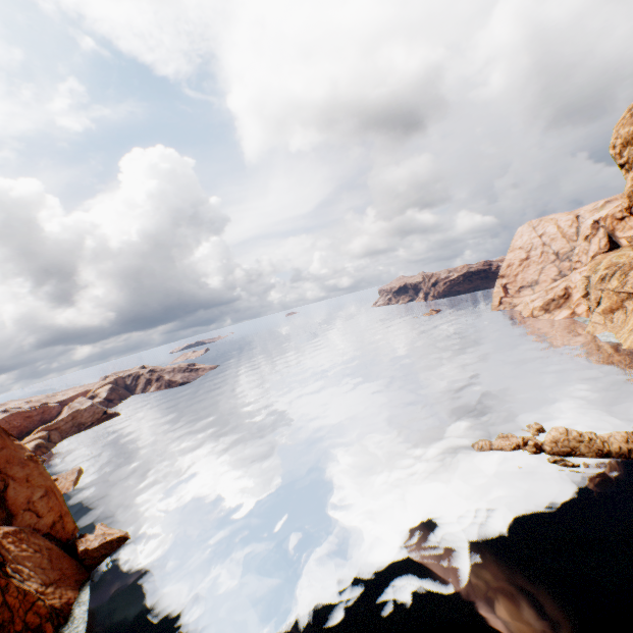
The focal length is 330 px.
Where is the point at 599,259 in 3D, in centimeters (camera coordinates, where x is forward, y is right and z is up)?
(7676, 6675, 1331)

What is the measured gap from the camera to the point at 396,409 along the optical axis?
194 ft

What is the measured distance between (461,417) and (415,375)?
924 inches

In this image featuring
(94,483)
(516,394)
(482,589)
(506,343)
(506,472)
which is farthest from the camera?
(506,343)

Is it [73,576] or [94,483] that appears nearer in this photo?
[73,576]

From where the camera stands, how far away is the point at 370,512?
117 ft

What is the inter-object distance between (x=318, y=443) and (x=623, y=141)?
50522 mm

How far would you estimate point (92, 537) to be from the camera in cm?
4202

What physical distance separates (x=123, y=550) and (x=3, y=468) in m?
19.3

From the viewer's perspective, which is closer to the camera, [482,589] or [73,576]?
[482,589]

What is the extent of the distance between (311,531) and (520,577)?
63.7ft

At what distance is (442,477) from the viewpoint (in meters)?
38.0

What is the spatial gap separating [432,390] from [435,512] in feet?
105

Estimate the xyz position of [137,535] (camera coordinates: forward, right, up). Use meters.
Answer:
(42.86, -23.53, -28.80)

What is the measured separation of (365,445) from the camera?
49.6 meters

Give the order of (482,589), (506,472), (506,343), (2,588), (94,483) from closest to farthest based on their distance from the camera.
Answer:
(482,589) → (2,588) → (506,472) → (94,483) → (506,343)

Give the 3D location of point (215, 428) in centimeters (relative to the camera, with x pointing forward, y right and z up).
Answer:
(7460, -2308, -2575)

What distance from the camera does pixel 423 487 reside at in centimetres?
3720

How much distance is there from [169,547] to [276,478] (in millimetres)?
14951

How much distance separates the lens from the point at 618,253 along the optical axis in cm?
7070

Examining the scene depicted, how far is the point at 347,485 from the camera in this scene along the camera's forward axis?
4131 centimetres

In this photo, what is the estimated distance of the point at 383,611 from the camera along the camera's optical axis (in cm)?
2507

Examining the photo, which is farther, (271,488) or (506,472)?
(271,488)
